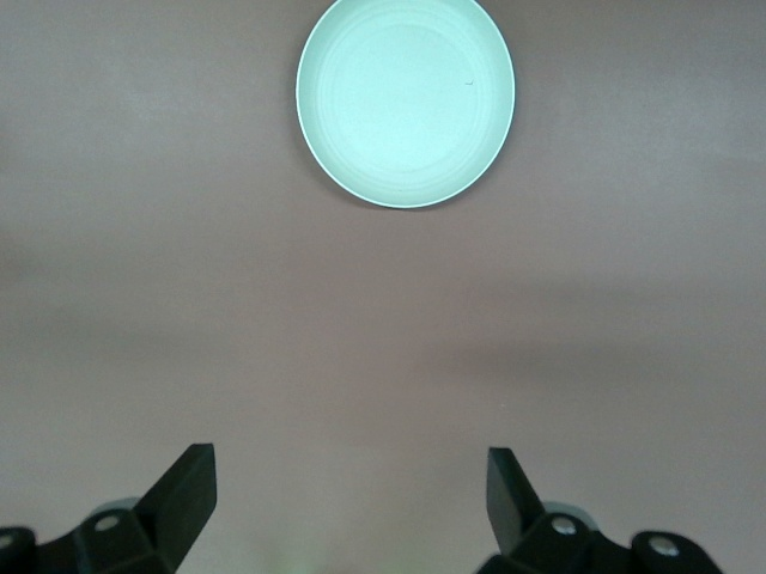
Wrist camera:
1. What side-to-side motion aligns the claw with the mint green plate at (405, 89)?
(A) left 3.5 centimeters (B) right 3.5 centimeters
B
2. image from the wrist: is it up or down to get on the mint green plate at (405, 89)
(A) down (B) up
B
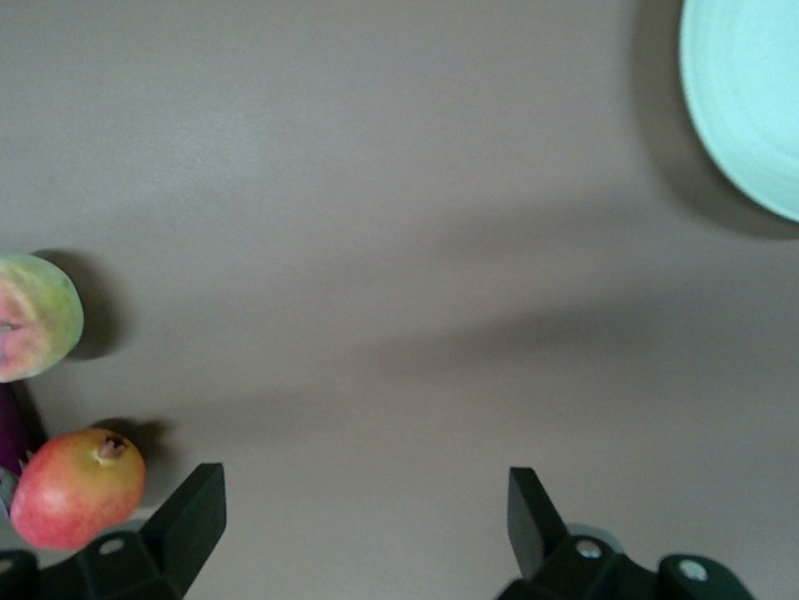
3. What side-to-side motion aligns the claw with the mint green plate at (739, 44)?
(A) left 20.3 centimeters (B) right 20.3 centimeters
B
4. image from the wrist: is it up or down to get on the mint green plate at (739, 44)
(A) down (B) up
B
